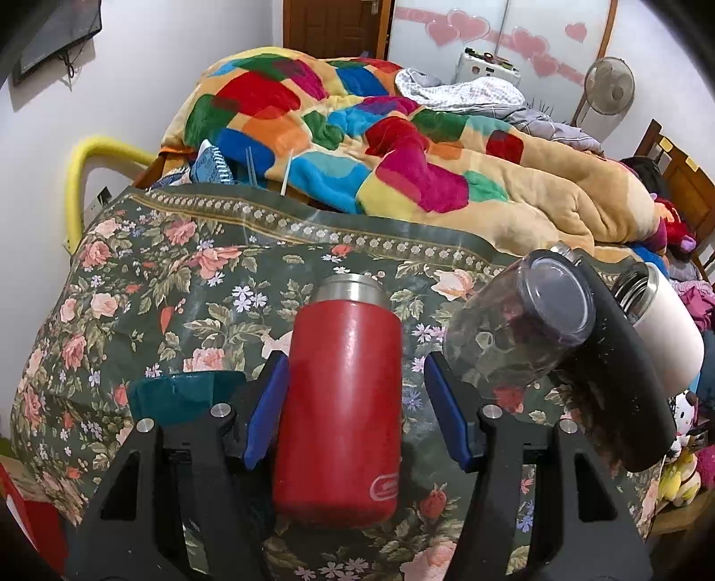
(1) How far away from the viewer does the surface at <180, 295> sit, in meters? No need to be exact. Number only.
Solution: 0.19
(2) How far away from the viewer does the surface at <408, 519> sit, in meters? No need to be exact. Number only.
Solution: 0.12
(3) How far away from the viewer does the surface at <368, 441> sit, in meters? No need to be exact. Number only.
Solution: 0.10
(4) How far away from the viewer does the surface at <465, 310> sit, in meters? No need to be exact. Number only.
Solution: 0.16
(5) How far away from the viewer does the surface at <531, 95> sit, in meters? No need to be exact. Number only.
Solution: 1.25
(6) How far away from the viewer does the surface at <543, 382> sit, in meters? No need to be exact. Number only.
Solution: 0.16
